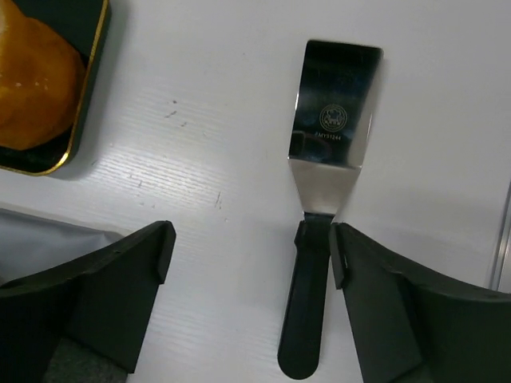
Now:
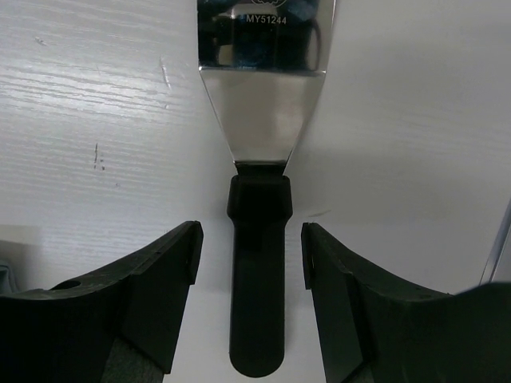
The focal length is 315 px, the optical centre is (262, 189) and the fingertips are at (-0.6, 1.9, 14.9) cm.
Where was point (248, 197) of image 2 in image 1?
[310, 232]
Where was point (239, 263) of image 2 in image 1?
[296, 279]
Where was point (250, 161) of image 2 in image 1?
[313, 212]
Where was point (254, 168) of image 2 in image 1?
[315, 216]
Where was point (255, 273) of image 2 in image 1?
[306, 287]
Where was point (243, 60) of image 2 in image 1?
[313, 156]
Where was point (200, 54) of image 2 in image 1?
[290, 151]
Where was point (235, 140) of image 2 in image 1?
[305, 199]
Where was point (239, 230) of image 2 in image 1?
[300, 254]
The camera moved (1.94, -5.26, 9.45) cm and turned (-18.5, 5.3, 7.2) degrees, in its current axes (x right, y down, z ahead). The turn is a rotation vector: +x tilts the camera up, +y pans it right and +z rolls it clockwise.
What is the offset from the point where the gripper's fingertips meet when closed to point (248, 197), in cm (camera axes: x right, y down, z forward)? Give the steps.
Match in image 1: (310, 232)
Lens distortion: small
Without the rotation = (310, 232) rotated by (18.5, -5.3, -7.2) degrees = (279, 125)
Parallax in y = 125 - 197 = -72 px
Pixels from centre = 125 - 189 = -64 px
Depth = (focal length * move down - pixels from centre * move ahead) / parallax = (315 * (-5.26) - (-64) * 9.45) / (-72) = (-1656.9 - (-604.8)) / (-72) = -1052.1 / (-72) = 14.6 cm
Right of the camera = (x - centre x) * depth / focal length = (248 - 262) * 14.6 / 315 = -0.6 cm
Down from the camera = (y - centre y) * depth / focal length = (197 - 189) * 14.6 / 315 = 0.4 cm
From the fingertips = (right, down, depth) - fingertips = (-0.6, 0.4, 14.6) - (-0.6, 1.9, 14.9) = (0.0, -1.5, -0.3) cm
Between the fingers? maybe
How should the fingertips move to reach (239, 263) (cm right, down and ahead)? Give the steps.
Match in image 1: (296, 279)
Lens distortion: small
Without the rotation = (296, 279) rotated by (18.5, -5.3, -7.2) degrees = (270, 172)
Parallax in y = 172 - 263 = -91 px
Pixels from centre = 172 - 189 = -17 px
Depth = (focal length * move down - pixels from centre * move ahead) / parallax = (315 * (-5.26) - (-17) * 9.45) / (-91) = (-1656.9 - (-160.65)) / (-91) = -1496.25 / (-91) = 16.4 cm
Right of the camera = (x - centre x) * depth / focal length = (239 - 262) * 16.4 / 315 = -1.2 cm
Down from the camera = (y - centre y) * depth / focal length = (263 - 189) * 16.4 / 315 = 3.9 cm
From the fingertips = (right, down, depth) - fingertips = (-1.2, 3.9, 16.4) - (-0.6, 1.9, 14.9) = (-0.6, 2.0, 1.5) cm
Between the fingers? no
